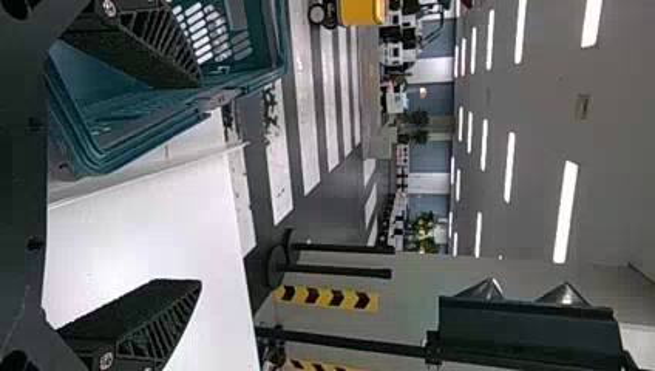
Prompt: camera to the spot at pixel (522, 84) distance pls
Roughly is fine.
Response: It's roughly 5.2 meters from the lens.

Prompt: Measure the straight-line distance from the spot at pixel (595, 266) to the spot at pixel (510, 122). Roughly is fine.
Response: roughly 3.9 meters

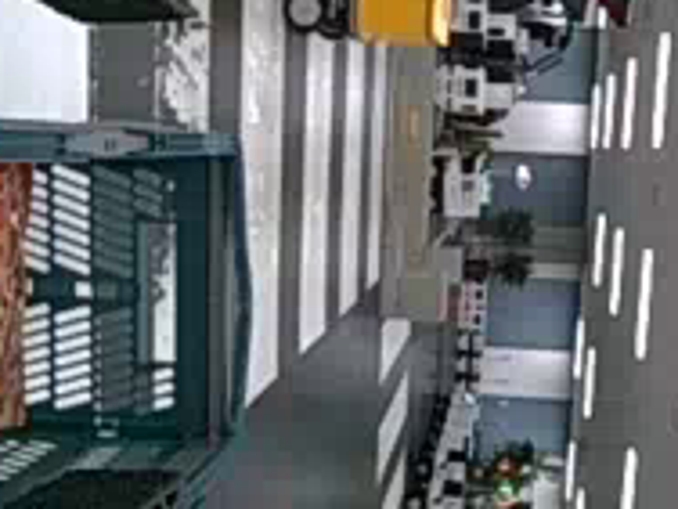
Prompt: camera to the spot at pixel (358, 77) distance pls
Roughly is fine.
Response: It's roughly 5.2 meters from the lens.

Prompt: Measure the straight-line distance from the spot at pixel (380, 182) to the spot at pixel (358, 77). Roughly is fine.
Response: roughly 1.2 meters

